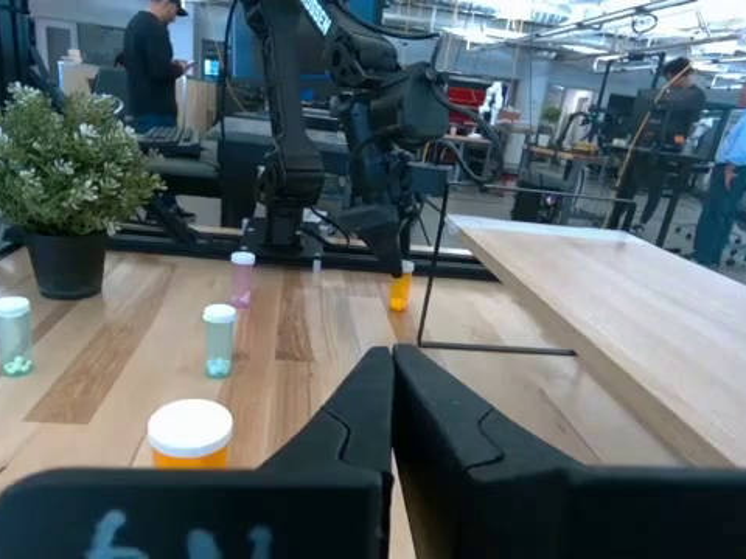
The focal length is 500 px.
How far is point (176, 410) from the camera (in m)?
0.285
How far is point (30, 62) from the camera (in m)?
0.637
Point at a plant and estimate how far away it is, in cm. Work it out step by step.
Position in the image: (59, 177)
Endpoints: (52, 234), (72, 95)
Apparent span = √((72 − 52)² + (234 − 95)²) = 140 px
Physical span ≈ 14.3 cm
Distance from the camera = focal length × physical span ÷ apparent span = 500 × 14.3 ÷ 140 = 51.1 cm
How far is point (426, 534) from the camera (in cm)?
7.6
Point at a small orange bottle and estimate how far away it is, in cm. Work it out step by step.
Position in the image: (190, 426)
Endpoints: (148, 434), (230, 434)
Apparent span = 230 − 148 = 82 px
Physical span ≈ 4.3 cm
Distance from the camera = focal length × physical span ÷ apparent span = 500 × 4.3 ÷ 82 = 26.2 cm
